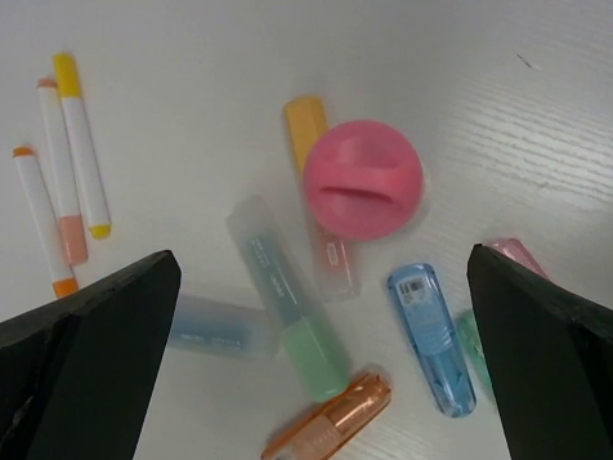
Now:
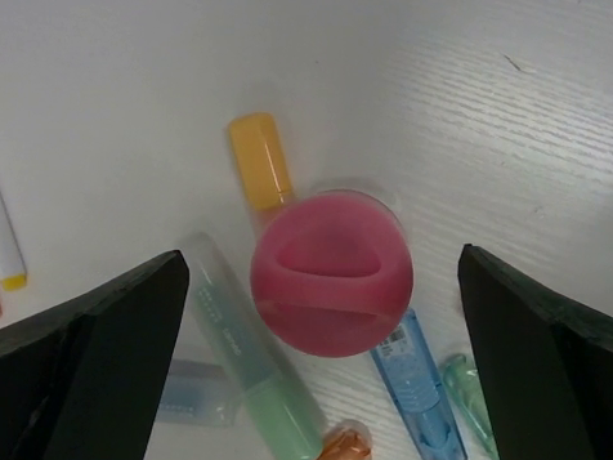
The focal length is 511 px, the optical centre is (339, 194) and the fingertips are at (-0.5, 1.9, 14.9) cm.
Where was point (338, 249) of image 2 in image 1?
[364, 151]
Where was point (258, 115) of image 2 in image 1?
[309, 97]
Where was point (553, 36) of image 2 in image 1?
[559, 40]
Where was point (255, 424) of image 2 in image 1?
[291, 359]
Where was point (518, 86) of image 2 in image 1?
[528, 81]
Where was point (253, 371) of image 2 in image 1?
[292, 311]
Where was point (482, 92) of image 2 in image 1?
[497, 84]
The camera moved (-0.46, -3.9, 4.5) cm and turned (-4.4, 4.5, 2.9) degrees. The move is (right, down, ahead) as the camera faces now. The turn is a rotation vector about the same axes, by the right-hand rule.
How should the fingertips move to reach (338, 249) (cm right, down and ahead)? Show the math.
In image 1: (364, 151)
Lens distortion: small
Corrected for the turn = (364, 151) rotated by (4.4, -4.5, -2.9) degrees = (321, 111)
Shift in y = 111 - 249 = -138 px
Pixels from centre = 111 - 194 = -83 px
Depth = (focal length × move down - pixels from centre × move ahead) / shift = (511 × (-3.9) - (-83) × 4.5) / (-138) = (-1992.9 - (-373.5)) / (-138) = -1619.4 / (-138) = 11.7 cm
Right of the camera = (x - centre x) × depth / focal length = (338 - 339) × 11.7 / 511 = 0.0 cm
Down from the camera = (y - centre y) × depth / focal length = (249 - 194) × 11.7 / 511 = 1.3 cm
From the fingertips = (right, down, depth) - fingertips = (0.0, 1.3, 11.7) - (-0.5, 1.9, 14.9) = (0.5, -0.6, -3.2) cm
Is that point where the fingertips would close? no
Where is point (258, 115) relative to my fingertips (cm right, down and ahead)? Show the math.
In image 1: (309, 97)
Lens distortion: small
Corrected for the turn = (309, 97) rotated by (4.4, -4.5, -2.9) degrees = (262, 57)
Shift in y = 57 - 115 = -58 px
Pixels from centre = 57 - 194 = -137 px
Depth = (focal length × move down - pixels from centre × move ahead) / shift = (511 × (-3.9) - (-137) × 4.5) / (-58) = (-1992.9 - (-616.5)) / (-58) = -1376.4 / (-58) = 23.7 cm
Right of the camera = (x - centre x) × depth / focal length = (258 - 339) × 23.7 / 511 = -3.8 cm
Down from the camera = (y - centre y) × depth / focal length = (115 - 194) × 23.7 / 511 = -3.7 cm
From the fingertips = (right, down, depth) - fingertips = (-3.8, -3.7, 23.7) - (-0.5, 1.9, 14.9) = (-3.3, -5.6, 8.8) cm
Is that point where the fingertips would close? no
